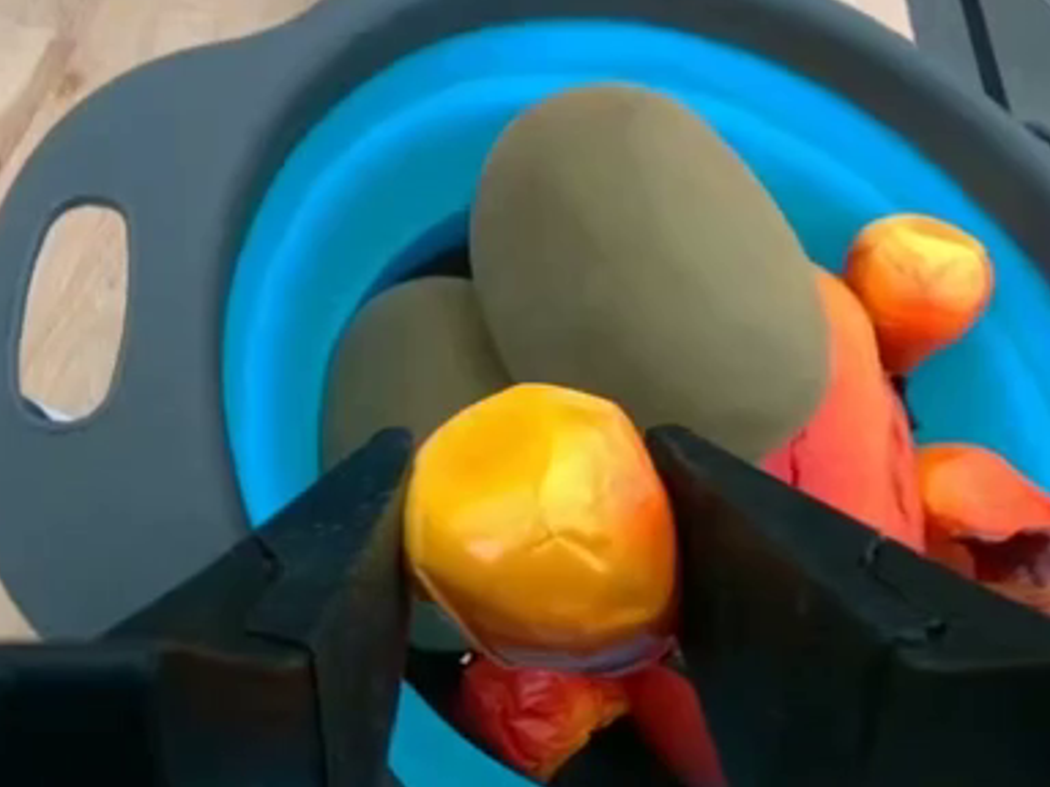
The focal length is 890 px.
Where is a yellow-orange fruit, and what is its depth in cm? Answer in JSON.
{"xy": [537, 536], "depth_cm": 8.6}
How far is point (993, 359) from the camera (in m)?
0.20
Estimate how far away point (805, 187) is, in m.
0.21
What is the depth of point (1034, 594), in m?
0.13
